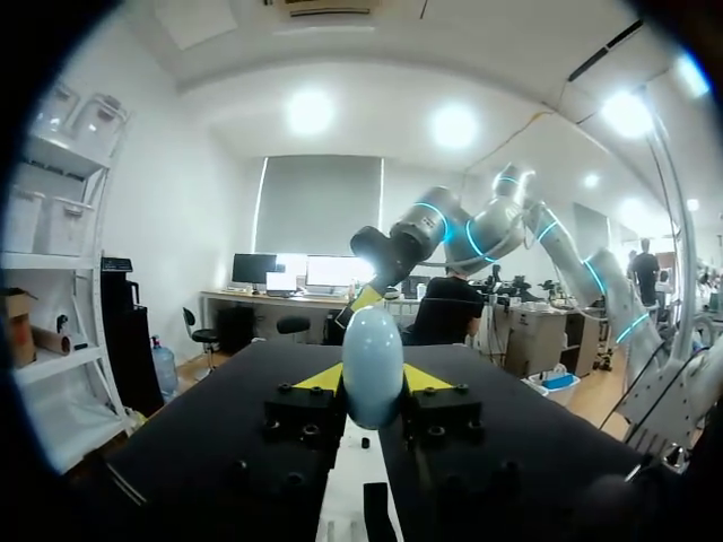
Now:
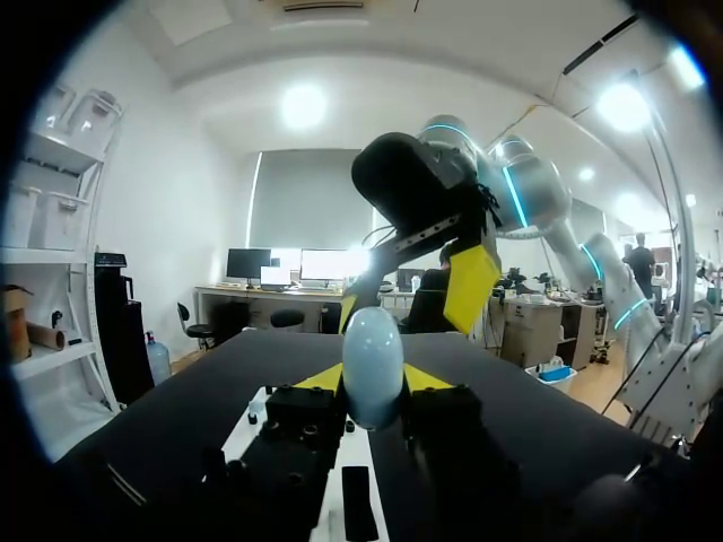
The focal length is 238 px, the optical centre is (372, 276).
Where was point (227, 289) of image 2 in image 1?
[233, 294]
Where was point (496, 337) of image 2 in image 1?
[500, 344]
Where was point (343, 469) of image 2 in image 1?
[365, 485]
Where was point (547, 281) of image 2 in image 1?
[551, 288]
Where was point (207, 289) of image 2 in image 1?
[212, 294]
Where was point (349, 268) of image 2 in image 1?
[355, 275]
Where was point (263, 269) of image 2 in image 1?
[269, 274]
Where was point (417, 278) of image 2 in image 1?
[423, 285]
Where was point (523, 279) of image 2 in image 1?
[528, 286]
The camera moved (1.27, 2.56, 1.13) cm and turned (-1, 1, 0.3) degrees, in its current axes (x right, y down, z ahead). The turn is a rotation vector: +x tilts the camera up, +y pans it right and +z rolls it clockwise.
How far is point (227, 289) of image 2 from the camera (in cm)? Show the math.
Match in image 1: (233, 294)
Lens distortion: too large to triangulate
Depth by eye ≈ 193.5 cm
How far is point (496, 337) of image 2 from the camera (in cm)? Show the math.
Match in image 1: (500, 344)
Lens distortion: too large to triangulate
Depth by eye ≈ 185.6 cm
